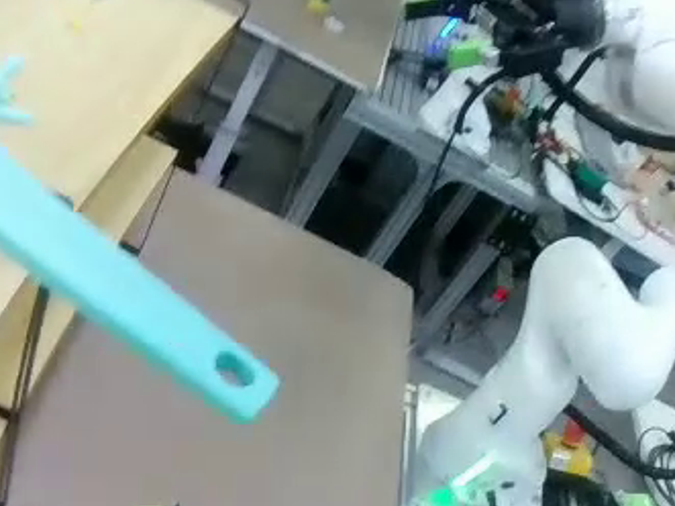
Input: Looking at this photo, what's the depth of the spot at 612,321?
Output: 0.87 m.
Input: For the spot at 596,460 and the spot at 262,149, which is farther from the camera?
Output: The spot at 262,149.
Input: Estimate the real-world distance between the spot at 329,262 and the spot at 500,390.
Output: 0.31 m.
Input: depth of the spot at 329,262
Output: 1.09 m.
Input: Which is farther away in this picture, the spot at 500,390 or the spot at 321,160?
Output: The spot at 321,160.
Input: How far off is the spot at 529,96 from whoever took this picture?
Output: 2.52 m.
Input: Tell me how far it is between the spot at 612,321 and the spot at 596,460.
Output: 0.47 m.
